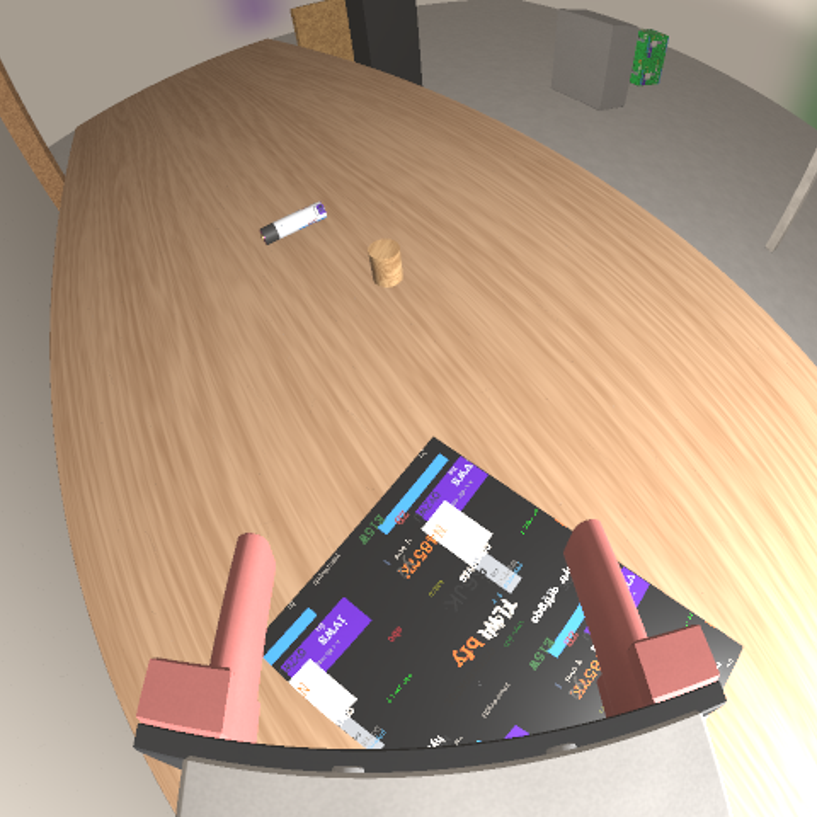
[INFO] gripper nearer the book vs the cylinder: the book
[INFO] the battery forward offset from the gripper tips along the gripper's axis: 13.9 inches
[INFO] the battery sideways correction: left by 3.6 inches
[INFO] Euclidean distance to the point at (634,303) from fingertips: 12.2 inches
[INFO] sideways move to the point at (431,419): right by 0.9 inches
